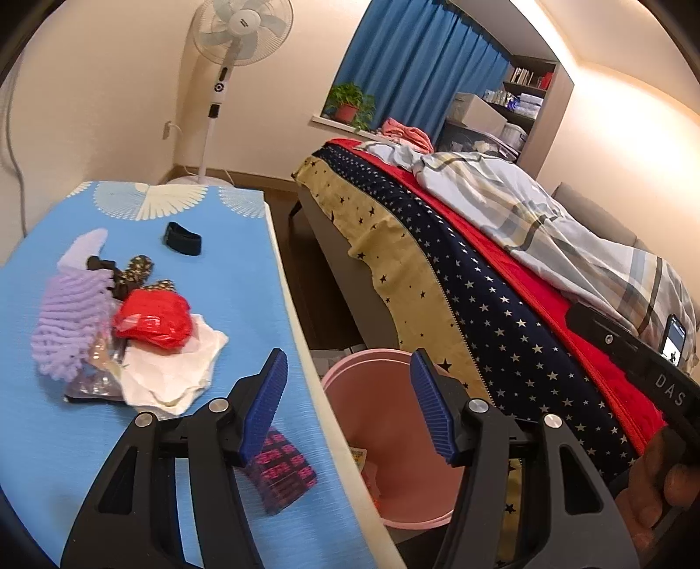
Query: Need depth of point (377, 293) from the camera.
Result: 21.6 in
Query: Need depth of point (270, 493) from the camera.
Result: 4.7 in
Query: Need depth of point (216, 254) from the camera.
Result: 13.5 in
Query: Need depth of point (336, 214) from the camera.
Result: 31.1 in
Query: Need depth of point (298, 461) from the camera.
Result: 6.4 in
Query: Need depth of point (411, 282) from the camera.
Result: 18.8 in
